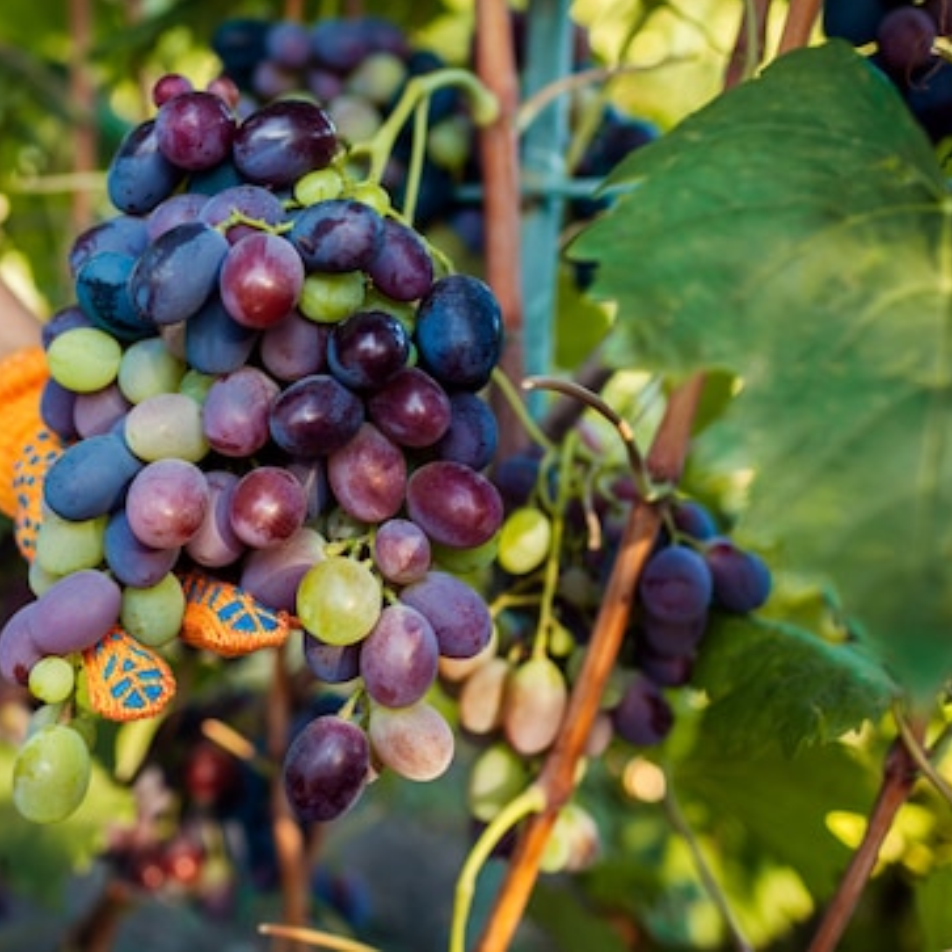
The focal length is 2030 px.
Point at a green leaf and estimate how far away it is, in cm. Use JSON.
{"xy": [782, 688], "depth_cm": 70.0}
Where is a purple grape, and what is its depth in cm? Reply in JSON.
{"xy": [460, 331], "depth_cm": 58.8}
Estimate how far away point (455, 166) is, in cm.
83.0
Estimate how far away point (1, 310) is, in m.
0.809
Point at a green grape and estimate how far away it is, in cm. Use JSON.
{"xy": [51, 774], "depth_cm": 58.8}
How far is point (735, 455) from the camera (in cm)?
51.4
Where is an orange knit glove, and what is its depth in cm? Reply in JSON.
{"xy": [1, 436], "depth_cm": 75.4}
